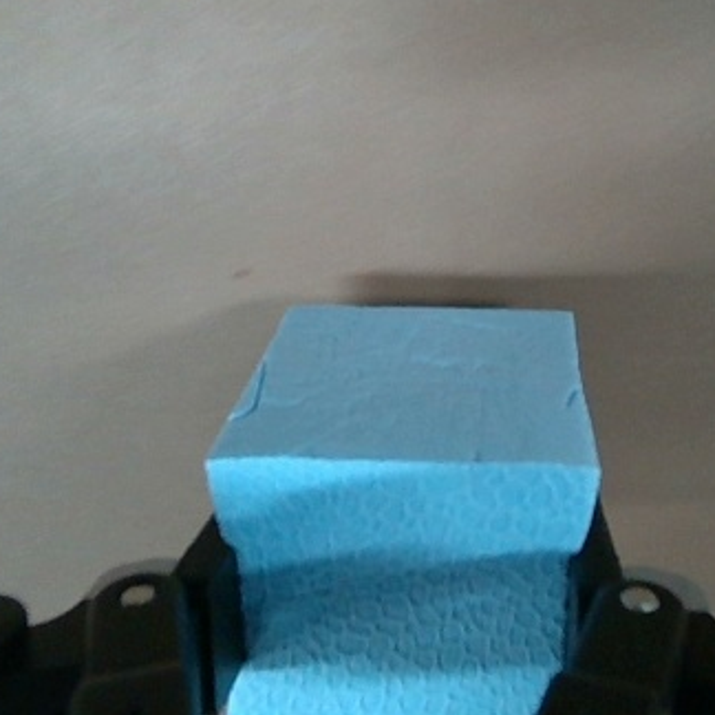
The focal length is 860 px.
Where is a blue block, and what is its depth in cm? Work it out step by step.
Location: (404, 464)
Opposite edges: (223, 529), (585, 529)
Apparent size = 585 − 223 = 362 px
Physical size ≈ 5.3 cm
Depth = focal length × physical size ÷ apparent size = 860 × 5.3 ÷ 362 = 12.6 cm
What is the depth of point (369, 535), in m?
0.123
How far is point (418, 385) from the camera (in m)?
0.139
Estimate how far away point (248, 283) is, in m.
0.198
